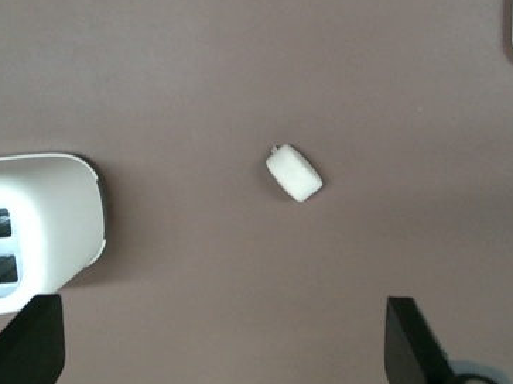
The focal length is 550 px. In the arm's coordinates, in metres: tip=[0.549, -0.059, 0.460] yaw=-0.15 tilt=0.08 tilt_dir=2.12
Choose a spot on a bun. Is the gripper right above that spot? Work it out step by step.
Bun: pixel (293, 172)
Going straight down, the gripper lands at: (271, 169)
Offset right in the picture ≈ 0.024 m
Offset up in the picture ≈ -0.003 m
Picture right, in the arm's axes = (cos(yaw), sin(yaw)) = (cos(-0.15), sin(-0.15)) = (0.989, -0.149)
Picture up, in the arm's axes = (-sin(yaw), cos(yaw)) = (0.149, 0.989)
Move = offset right · picture right + offset up · picture up = 0.024 · (0.989, -0.149) + (-0.003) · (0.149, 0.989) = (0.023, -0.007) m
Target = tip + move = (0.549, -0.059) + (0.023, -0.007) = (0.572, -0.066) m
Length of the move = √(0.023² + (-0.007)²) = 0.024 m
Lined up (within 0.02 m)? 0.024 ≥ 0.02, so no
